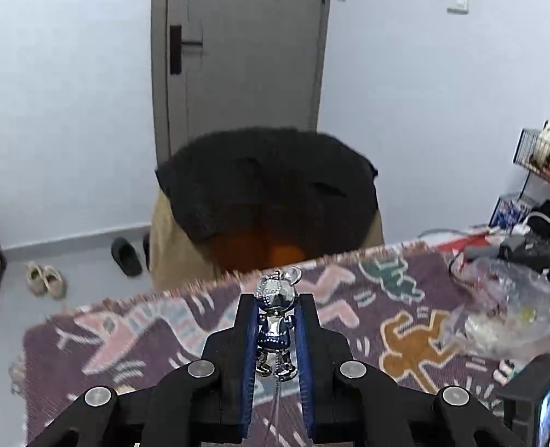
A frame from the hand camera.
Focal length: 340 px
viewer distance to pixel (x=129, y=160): 1555 mm
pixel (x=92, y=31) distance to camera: 1148 mm
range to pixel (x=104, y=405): 63 mm
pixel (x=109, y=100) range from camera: 1355 mm
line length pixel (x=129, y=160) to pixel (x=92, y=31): 669 mm
